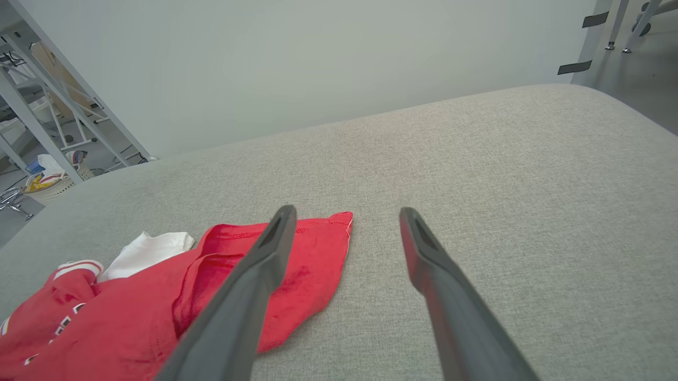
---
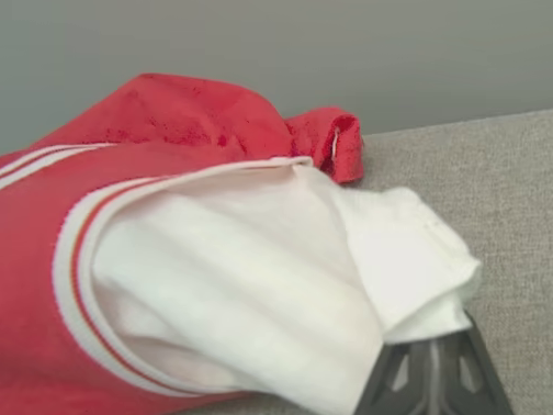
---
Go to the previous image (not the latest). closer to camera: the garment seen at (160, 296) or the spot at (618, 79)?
garment seen at (160, 296)
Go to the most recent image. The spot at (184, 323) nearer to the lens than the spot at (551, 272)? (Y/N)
Y
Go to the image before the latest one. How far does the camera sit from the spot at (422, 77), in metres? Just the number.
0.587
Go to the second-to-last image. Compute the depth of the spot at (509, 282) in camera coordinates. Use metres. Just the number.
0.195
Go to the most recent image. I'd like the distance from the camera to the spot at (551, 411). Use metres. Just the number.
0.131
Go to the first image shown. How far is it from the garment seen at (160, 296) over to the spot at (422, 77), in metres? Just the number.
0.613
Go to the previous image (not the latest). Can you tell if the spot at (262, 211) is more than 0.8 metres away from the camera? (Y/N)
N
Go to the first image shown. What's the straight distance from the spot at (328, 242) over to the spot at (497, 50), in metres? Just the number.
0.577
